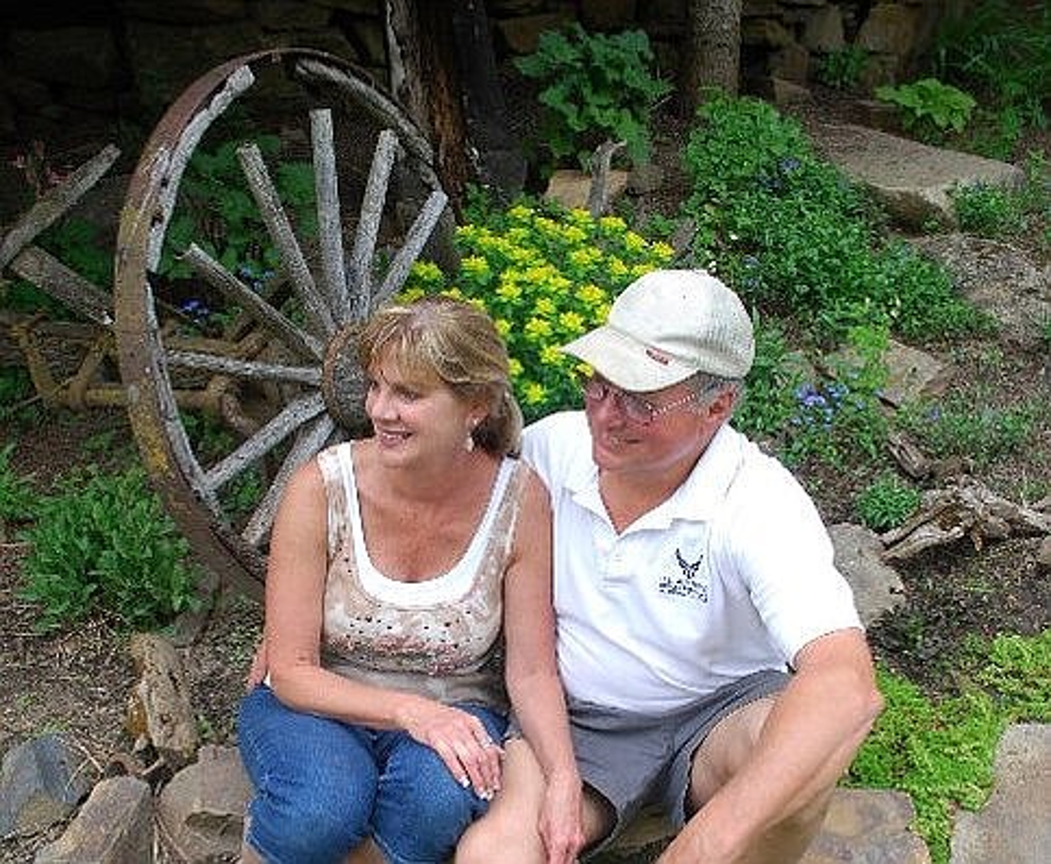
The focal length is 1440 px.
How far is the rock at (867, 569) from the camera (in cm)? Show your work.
Edge pixels: (834, 524), (877, 621)
Physical span ≈ 30.0 cm
Span in the image = √((877 − 834)² + (621 − 524)²) = 106 px
Depth = focal length × physical span ÷ span in the image = 1440 × 30.0 ÷ 106 = 407.5 cm
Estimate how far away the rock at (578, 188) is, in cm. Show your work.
Edge pixels: (545, 189), (625, 188)
Physical span ≈ 32.0 cm
Span in the image = √((625 − 545)² + (189 − 188)²) = 80 px
Depth = focal length × physical span ÷ span in the image = 1440 × 32.0 ÷ 80 = 576.0 cm
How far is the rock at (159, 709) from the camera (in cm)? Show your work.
Edge pixels: (146, 633), (174, 770)
Physical span ≈ 34.4 cm
Span in the image = √((174 − 146)² + (770 − 633)²) = 140 px
Depth = focal length × physical span ÷ span in the image = 1440 × 34.4 ÷ 140 = 353.8 cm
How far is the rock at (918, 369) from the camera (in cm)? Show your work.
Edge pixels: (883, 359), (947, 383)
Physical span ≈ 24.1 cm
Span in the image = √((947 − 883)² + (383 − 359)²) = 68 px
Depth = focal length × physical span ÷ span in the image = 1440 × 24.1 ÷ 68 = 510.4 cm
